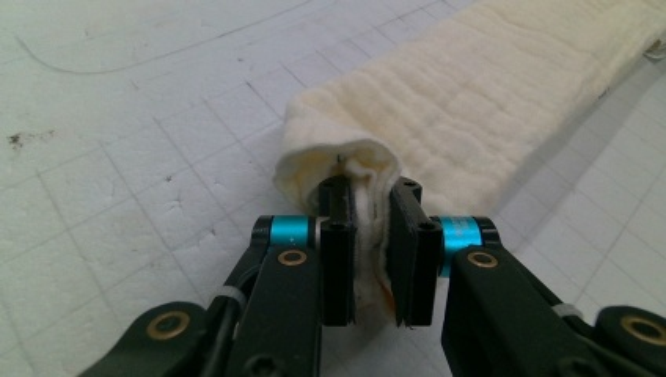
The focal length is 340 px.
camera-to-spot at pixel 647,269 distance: 12.7 cm
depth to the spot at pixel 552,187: 14.1 cm
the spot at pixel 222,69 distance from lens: 14.7 cm
